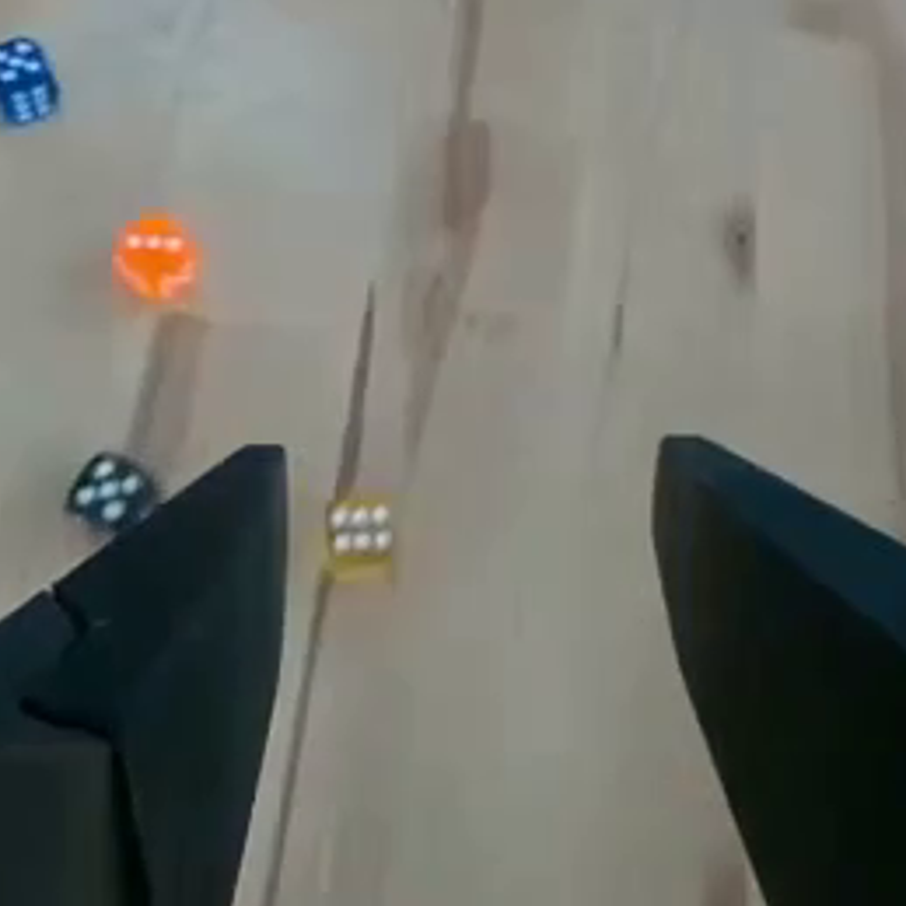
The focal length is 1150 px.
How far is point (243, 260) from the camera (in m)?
0.255
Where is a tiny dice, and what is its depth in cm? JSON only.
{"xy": [159, 260], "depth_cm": 24.0}
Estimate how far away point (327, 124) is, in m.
0.273
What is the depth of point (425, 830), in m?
0.208
